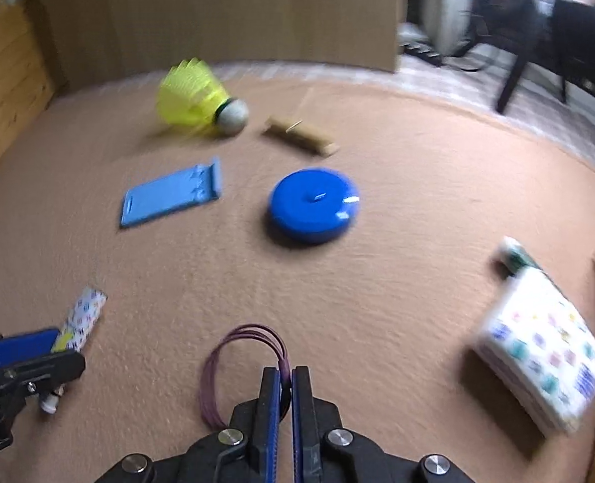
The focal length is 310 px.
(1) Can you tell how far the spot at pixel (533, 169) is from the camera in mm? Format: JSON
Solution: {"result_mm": 201}
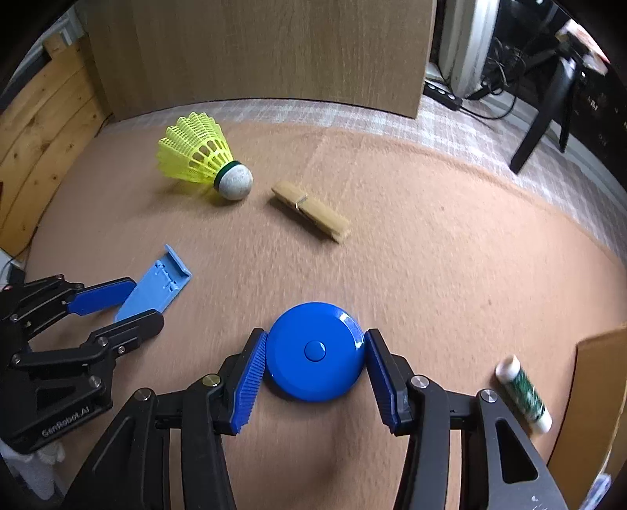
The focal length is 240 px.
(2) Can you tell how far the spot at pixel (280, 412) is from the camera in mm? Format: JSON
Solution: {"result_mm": 117}
